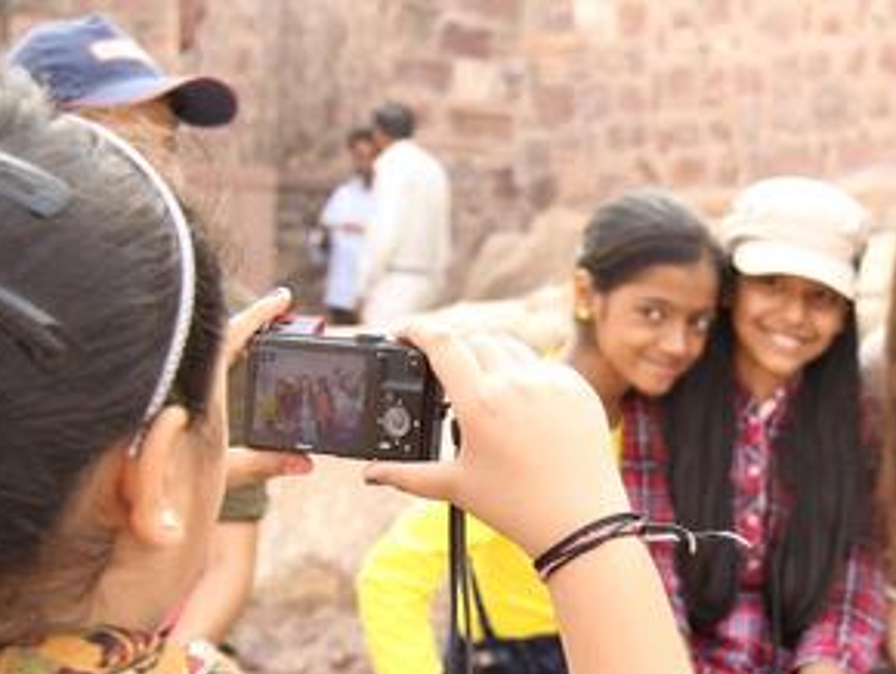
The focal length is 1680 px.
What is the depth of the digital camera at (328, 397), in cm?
146.0
